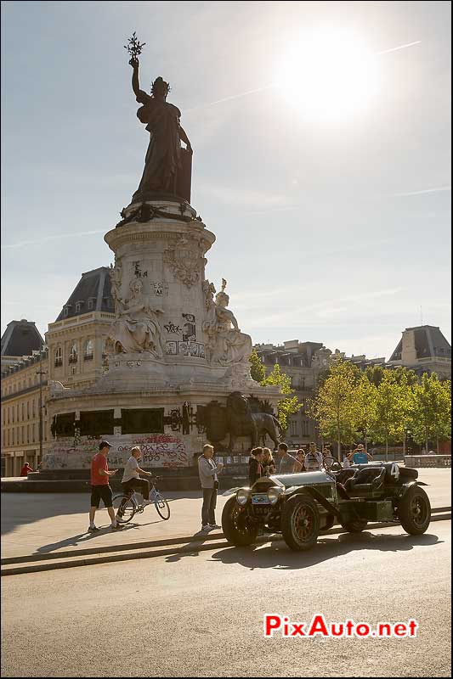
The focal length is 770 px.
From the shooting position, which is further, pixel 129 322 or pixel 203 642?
pixel 129 322

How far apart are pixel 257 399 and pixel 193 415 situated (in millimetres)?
4206

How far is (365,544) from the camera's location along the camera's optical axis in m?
13.7

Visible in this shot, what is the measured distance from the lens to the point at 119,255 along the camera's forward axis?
35125mm

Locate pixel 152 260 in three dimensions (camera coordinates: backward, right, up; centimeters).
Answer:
(-3409, -328, 348)

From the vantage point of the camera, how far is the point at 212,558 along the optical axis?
41.5ft

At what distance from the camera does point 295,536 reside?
12.7 meters

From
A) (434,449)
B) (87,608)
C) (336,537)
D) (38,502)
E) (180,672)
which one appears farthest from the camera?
(434,449)

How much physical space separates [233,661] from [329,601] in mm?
2450

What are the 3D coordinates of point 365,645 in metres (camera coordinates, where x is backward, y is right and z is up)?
(-6.69, 1.20, -2.66)

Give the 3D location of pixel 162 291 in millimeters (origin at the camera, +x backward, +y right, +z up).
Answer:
(-33938, -2812, 2118)

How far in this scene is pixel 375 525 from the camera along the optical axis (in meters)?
16.4

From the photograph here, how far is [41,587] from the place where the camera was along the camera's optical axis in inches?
400

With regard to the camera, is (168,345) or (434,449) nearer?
(168,345)

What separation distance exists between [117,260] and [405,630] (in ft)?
97.0

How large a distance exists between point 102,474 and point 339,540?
501cm

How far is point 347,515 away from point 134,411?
17124mm

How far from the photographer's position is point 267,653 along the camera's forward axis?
21.9 ft

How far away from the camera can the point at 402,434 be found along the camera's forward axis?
77.0m

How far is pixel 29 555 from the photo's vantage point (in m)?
12.3

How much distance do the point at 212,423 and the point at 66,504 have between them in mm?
9781

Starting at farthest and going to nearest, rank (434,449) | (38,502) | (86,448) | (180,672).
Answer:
1. (434,449)
2. (86,448)
3. (38,502)
4. (180,672)
